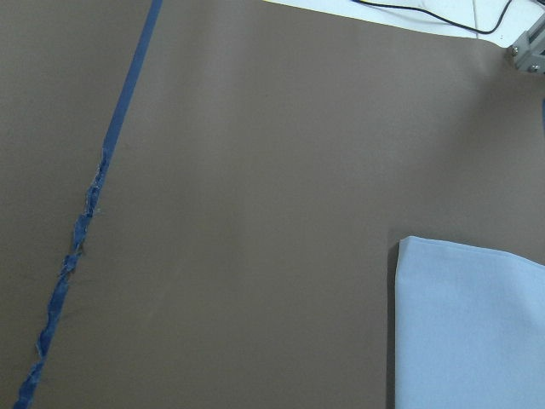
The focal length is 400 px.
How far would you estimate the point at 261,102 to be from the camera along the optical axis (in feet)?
1.17

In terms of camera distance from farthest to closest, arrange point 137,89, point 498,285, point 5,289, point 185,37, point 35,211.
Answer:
1. point 185,37
2. point 137,89
3. point 498,285
4. point 35,211
5. point 5,289

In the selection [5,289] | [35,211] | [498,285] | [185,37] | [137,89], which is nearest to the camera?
[5,289]

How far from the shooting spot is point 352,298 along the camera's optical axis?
0.30m

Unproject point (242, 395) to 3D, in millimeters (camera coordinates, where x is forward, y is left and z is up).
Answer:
(268, 21, -128)

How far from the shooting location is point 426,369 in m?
0.29

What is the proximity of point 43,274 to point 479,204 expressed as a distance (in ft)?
1.16

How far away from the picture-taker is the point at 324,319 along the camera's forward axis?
0.964ft

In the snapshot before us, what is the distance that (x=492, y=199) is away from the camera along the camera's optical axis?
35.0 centimetres

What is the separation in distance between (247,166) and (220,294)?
0.11 metres

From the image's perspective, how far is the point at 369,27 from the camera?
1.336 feet

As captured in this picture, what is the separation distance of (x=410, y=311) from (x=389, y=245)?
0.174 feet

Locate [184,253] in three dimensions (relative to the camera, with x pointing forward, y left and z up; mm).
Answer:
(299, 67, -35)

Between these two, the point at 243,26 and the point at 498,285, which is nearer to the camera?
the point at 498,285

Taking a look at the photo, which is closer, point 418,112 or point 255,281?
point 255,281

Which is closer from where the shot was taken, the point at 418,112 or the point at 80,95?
the point at 80,95

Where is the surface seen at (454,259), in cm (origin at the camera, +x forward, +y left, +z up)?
(32.4, -14.8, -4.3)

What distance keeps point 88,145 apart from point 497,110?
0.38 meters

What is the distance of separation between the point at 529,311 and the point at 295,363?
0.637 ft

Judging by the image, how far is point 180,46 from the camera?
0.37 meters

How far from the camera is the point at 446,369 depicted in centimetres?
29.0

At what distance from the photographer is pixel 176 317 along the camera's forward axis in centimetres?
28.2

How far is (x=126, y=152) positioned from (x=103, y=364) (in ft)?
0.53
